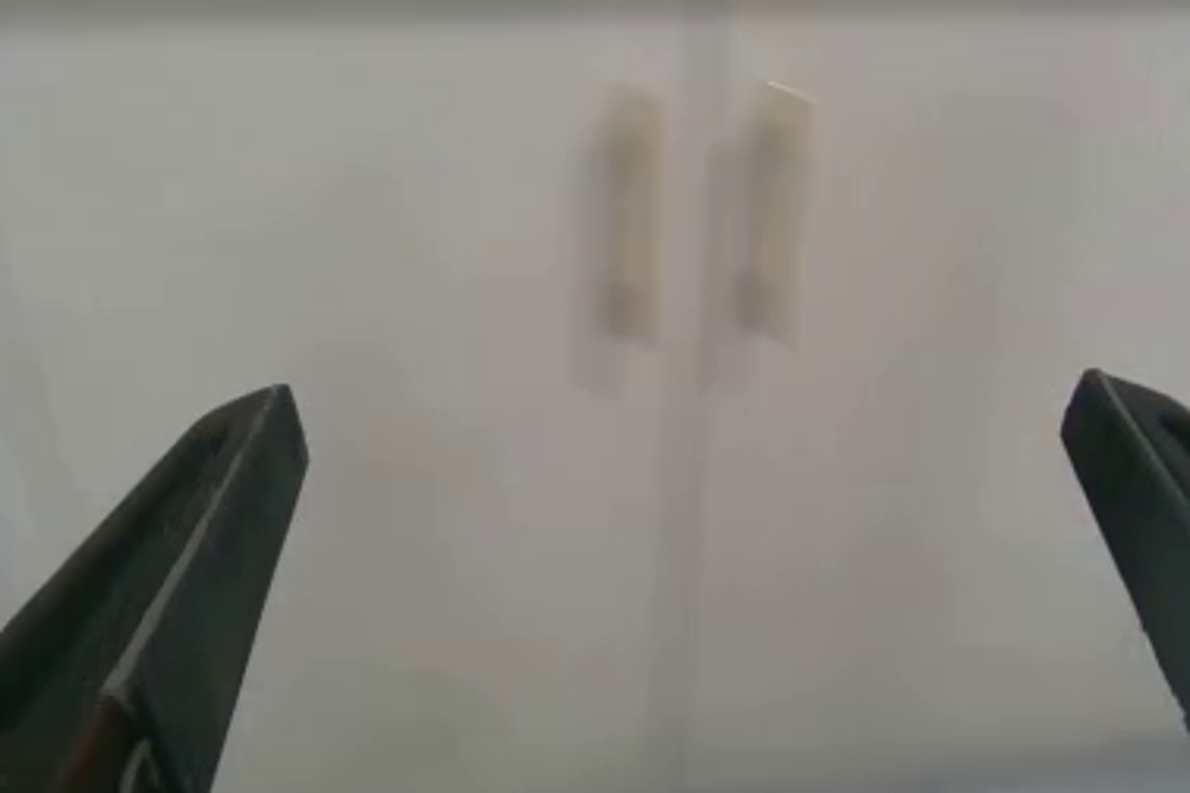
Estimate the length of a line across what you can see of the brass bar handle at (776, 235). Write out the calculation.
Physical span ~ 13.8 cm
Endpoints: (768, 334), (790, 89)
Span in pixels = sqrt((790 - 768)**2 + (334 - 89)**2) = 246 px
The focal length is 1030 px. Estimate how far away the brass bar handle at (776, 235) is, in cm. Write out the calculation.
Distance from the camera = focal length * physical span / span in pixels = 1030 * 13.8 / 246 = 57.8 cm
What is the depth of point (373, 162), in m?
0.519
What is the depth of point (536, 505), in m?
0.655
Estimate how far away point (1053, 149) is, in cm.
57.7
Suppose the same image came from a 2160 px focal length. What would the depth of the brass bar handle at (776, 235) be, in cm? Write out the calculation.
Distance from the camera = focal length * physical span / span in pixels = 2160 * 13.8 / 246 = 121.2 cm
